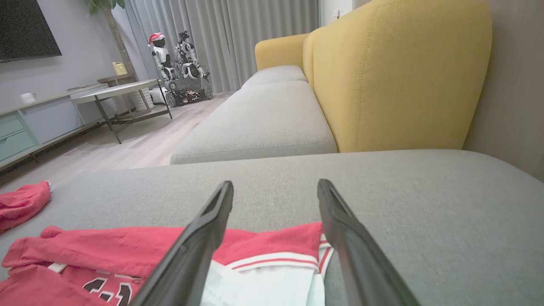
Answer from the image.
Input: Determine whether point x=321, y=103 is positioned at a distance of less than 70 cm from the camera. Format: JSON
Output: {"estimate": false}
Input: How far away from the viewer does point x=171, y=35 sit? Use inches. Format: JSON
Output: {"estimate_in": 132.7}
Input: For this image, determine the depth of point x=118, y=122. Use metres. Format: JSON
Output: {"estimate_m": 2.412}
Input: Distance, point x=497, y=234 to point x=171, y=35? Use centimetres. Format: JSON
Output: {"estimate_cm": 433.3}
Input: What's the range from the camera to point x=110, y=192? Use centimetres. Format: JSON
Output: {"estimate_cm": 43.4}
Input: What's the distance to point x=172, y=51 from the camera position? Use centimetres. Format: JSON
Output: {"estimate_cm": 349.9}
